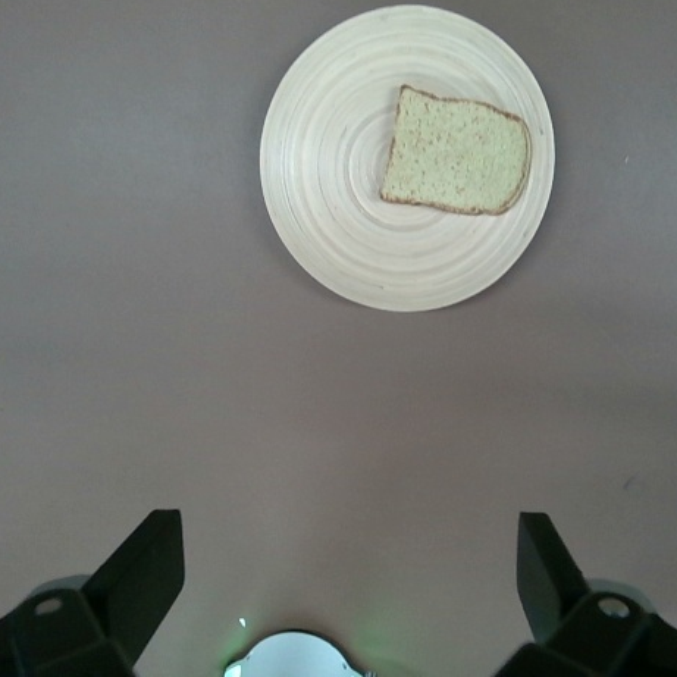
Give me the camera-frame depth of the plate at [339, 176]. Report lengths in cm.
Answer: 61 centimeters
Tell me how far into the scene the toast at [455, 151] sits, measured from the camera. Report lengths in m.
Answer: 0.59 meters
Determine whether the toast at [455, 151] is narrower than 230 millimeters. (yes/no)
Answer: yes
